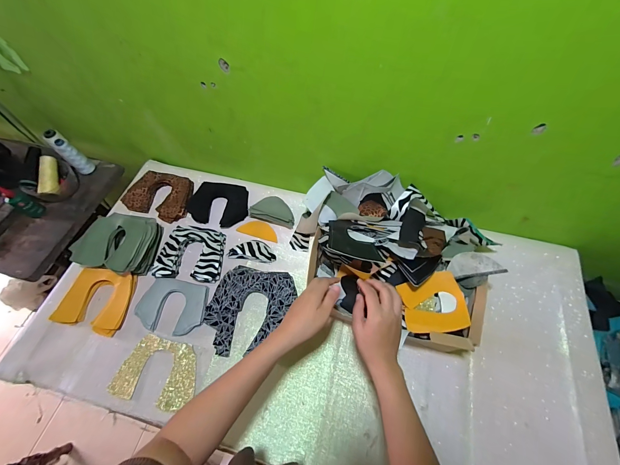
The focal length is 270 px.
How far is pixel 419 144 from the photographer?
550mm

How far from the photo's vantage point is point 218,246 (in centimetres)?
65.8

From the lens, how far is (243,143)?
0.660 m

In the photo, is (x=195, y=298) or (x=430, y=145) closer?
(x=430, y=145)

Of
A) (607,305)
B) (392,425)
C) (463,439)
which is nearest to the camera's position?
(392,425)

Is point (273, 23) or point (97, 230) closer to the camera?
point (273, 23)

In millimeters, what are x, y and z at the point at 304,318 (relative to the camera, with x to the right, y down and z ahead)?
(-9, 132, 416)

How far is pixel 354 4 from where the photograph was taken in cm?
37.7

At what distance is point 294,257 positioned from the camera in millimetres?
675

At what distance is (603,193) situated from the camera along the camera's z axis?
513 millimetres

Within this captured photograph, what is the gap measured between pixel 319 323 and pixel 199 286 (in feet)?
1.151

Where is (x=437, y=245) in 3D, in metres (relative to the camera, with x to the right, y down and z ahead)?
(0.238, 0.024, 0.503)

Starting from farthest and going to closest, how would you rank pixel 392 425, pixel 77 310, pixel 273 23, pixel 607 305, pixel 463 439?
pixel 607 305 → pixel 77 310 → pixel 463 439 → pixel 273 23 → pixel 392 425

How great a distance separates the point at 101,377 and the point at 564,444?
2.920 ft

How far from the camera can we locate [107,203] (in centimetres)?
80.9

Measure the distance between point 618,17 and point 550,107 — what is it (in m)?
0.118

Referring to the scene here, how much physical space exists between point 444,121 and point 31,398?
5.864 ft

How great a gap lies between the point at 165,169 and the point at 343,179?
54.0 centimetres

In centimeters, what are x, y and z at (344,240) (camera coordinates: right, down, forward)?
(6.6, 1.6, 52.2)

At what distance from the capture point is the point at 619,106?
39.6cm

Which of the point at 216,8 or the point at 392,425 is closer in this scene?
the point at 392,425

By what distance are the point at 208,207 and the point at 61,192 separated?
0.408 m

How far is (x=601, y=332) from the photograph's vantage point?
2.220ft
